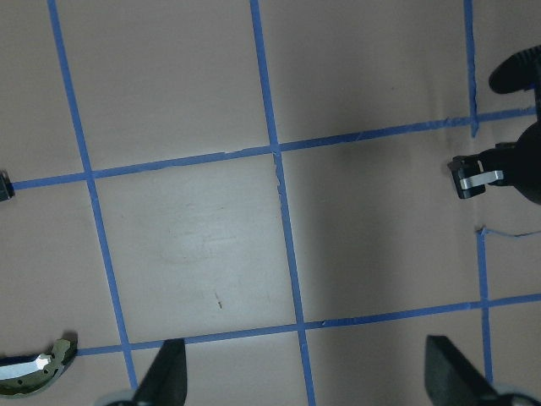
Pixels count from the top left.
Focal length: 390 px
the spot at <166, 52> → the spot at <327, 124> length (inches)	8.3
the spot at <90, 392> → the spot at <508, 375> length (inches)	22.8
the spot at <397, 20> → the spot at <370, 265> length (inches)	11.7
